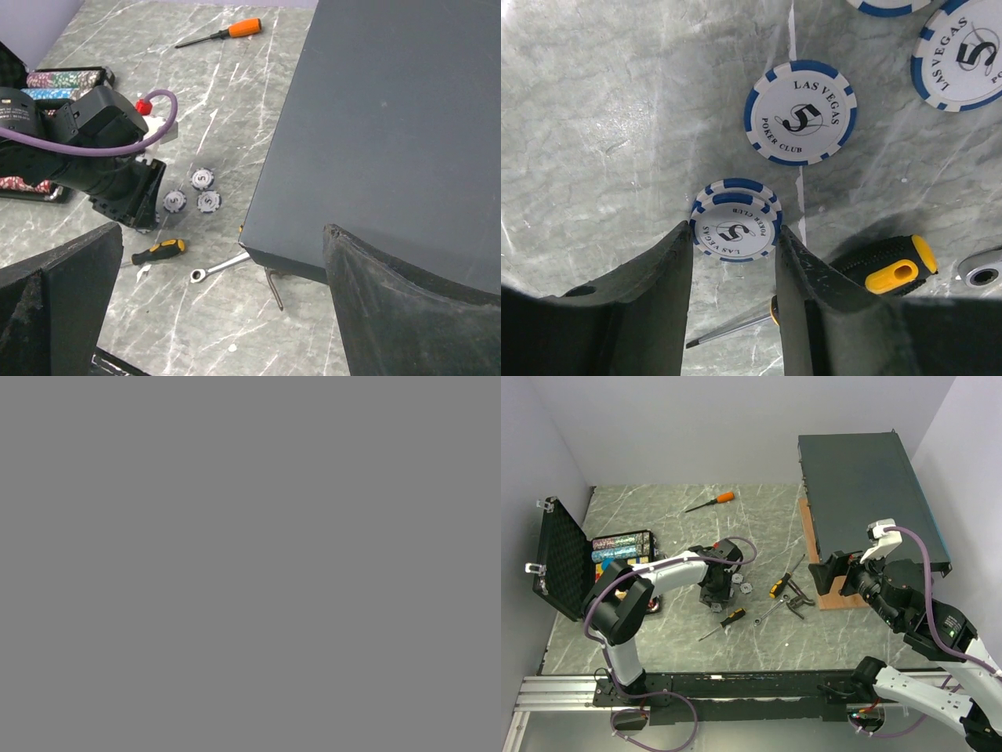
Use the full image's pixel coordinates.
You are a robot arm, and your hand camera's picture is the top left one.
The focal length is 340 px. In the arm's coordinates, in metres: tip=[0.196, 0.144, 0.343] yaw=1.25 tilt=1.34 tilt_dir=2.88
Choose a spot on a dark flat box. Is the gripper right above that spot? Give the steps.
Dark flat box: at (426, 133)
Where the gripper would land: (237, 247)
Offset right in the picture ≈ 0.102 m
Offset up in the picture ≈ 0.054 m
Picture right, in the arm's axes = (cos(yaw), sin(yaw)) = (cos(1.25), sin(1.25)) = (0.315, 0.949)
Picture up, in the arm's axes = (-sin(yaw), cos(yaw)) = (-0.949, 0.315)
Move = offset right × picture right + offset up × picture up = 0.102 × (0.315, 0.949) + 0.054 × (-0.949, 0.315) = (-0.019, 0.114) m
Target = tip + move = (0.196, 0.144) + (-0.019, 0.114) = (0.177, 0.258) m
Distance to move = √((-0.019)² + 0.114²) = 0.116 m
Lined up (within 0.02 m)? 0.116 ≥ 0.02, so no
